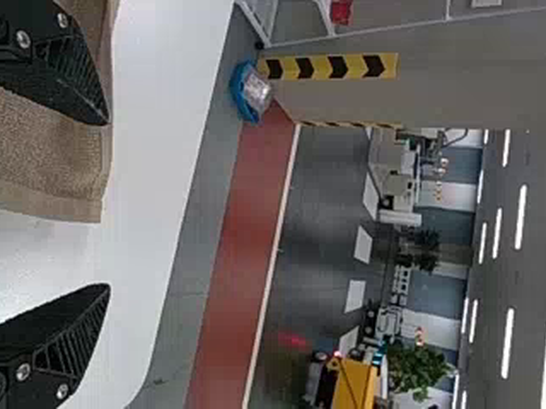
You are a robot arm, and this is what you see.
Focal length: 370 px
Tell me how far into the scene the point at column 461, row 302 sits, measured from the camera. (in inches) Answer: 537.4 inches.
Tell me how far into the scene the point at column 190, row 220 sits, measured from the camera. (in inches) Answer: 70.1 inches.
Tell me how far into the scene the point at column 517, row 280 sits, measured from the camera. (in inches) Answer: 281.4 inches.
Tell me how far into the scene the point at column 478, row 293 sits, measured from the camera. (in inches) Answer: 438.5 inches.
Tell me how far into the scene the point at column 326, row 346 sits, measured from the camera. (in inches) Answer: 205.6 inches.
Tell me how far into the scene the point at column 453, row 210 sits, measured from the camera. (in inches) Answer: 550.2 inches.
